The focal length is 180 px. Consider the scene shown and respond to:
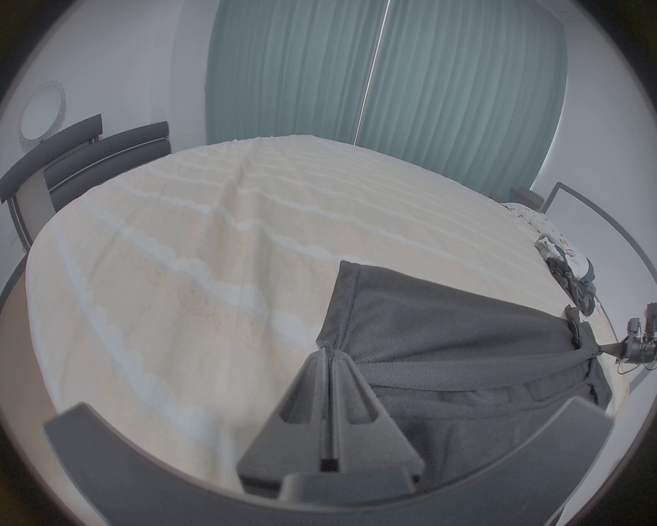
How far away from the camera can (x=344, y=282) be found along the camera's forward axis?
13.6 centimetres

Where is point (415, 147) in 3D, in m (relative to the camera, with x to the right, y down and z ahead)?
(0.711, -0.941, 1.191)

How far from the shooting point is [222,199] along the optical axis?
0.622 ft

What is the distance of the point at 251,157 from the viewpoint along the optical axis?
37.4cm

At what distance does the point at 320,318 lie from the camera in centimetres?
11.3

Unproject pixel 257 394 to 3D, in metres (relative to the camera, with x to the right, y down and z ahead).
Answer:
(-0.034, 0.064, 0.072)

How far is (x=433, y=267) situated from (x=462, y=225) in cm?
23.0

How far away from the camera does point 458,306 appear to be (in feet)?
0.44

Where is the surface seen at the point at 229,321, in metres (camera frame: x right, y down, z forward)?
(-0.059, 0.035, 0.097)

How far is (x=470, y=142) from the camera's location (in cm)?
101.8

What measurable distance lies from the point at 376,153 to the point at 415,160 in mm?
587

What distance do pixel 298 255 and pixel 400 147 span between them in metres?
1.55

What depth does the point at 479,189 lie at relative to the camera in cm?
123.2

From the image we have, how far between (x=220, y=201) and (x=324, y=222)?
0.416 ft

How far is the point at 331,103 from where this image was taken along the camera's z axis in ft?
3.72

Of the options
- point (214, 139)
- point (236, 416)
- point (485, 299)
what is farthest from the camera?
point (214, 139)

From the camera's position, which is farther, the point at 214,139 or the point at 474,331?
the point at 214,139

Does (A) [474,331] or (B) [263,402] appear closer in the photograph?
(B) [263,402]

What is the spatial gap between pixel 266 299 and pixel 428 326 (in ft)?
0.39

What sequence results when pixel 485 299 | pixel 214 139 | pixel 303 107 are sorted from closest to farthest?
pixel 485 299 → pixel 303 107 → pixel 214 139

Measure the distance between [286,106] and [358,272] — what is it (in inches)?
70.15

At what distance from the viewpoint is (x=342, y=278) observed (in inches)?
5.50

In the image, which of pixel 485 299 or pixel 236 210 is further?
pixel 236 210
